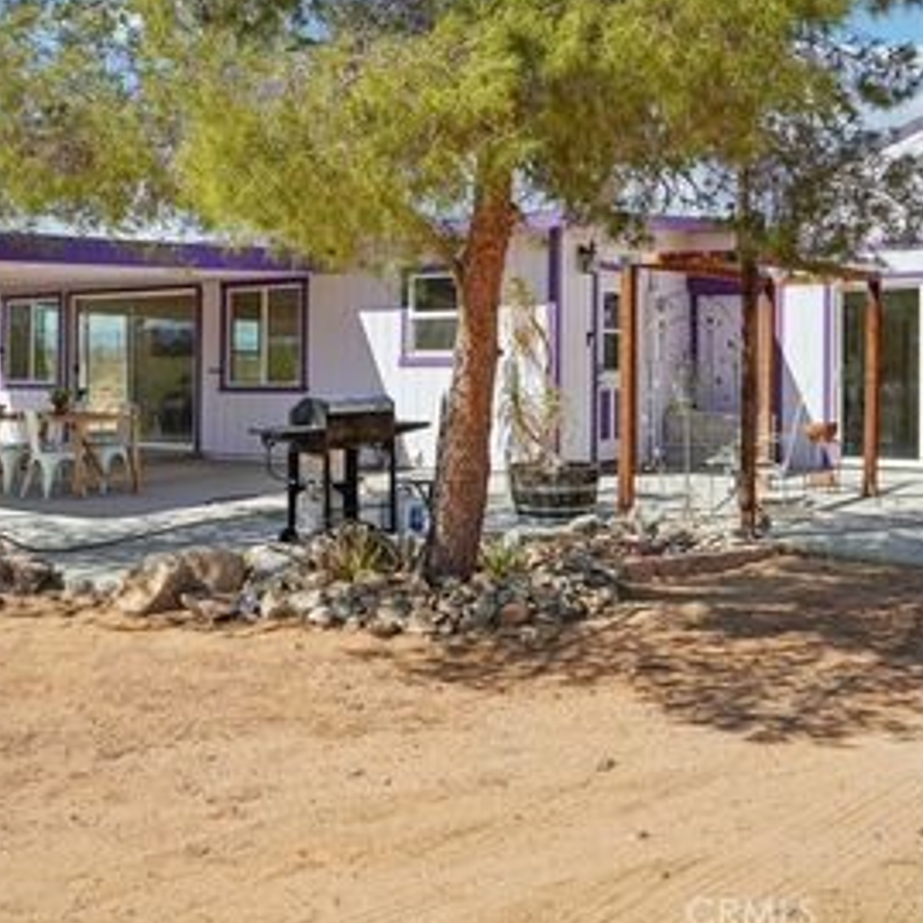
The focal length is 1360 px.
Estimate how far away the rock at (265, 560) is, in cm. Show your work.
Edges: (245, 562), (294, 558)
Actual span ≈ 29.8 cm
Span in pixels = sqrt((294 - 245)^2 + (562 - 558)^2) = 49 px
Distance from the camera = focal length * actual span / span in pixels = 1360 * 29.8 / 49 = 827.1 cm
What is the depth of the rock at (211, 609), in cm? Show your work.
Edges: (183, 607), (240, 608)
Actual span ≈ 31.9 cm
Span in pixels = sqrt((240 - 183)^2 + (608 - 607)^2) = 57 px
Distance from the camera = focal length * actual span / span in pixels = 1360 * 31.9 / 57 = 761.1 cm
